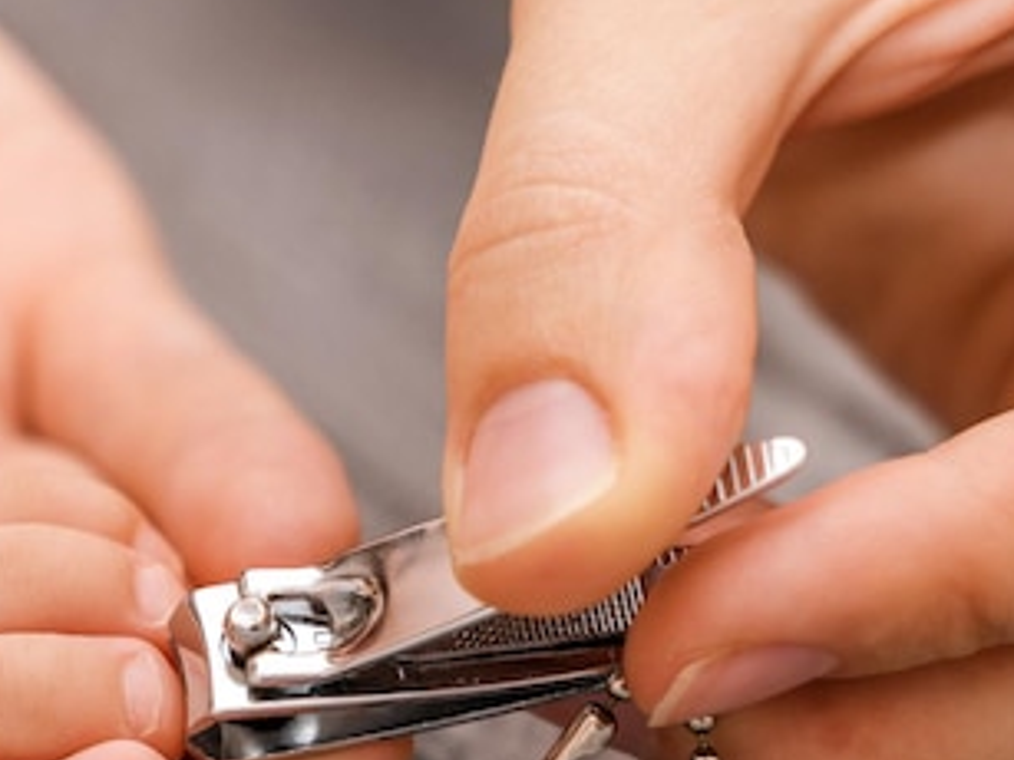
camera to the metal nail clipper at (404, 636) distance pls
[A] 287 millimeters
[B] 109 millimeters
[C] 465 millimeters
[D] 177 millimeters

A

